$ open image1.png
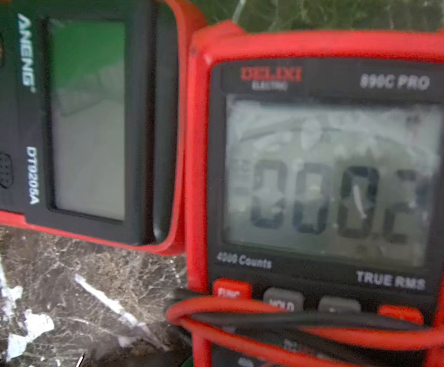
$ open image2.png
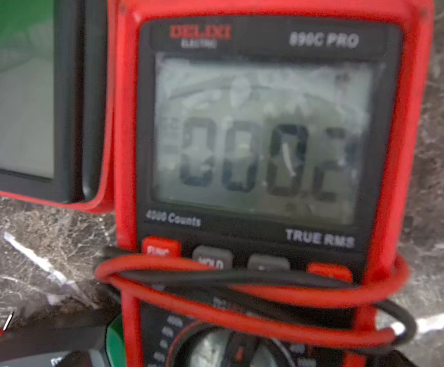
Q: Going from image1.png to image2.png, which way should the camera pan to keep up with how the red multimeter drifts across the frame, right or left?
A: left
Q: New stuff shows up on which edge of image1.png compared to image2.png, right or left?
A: left
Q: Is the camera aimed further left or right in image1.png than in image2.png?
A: left
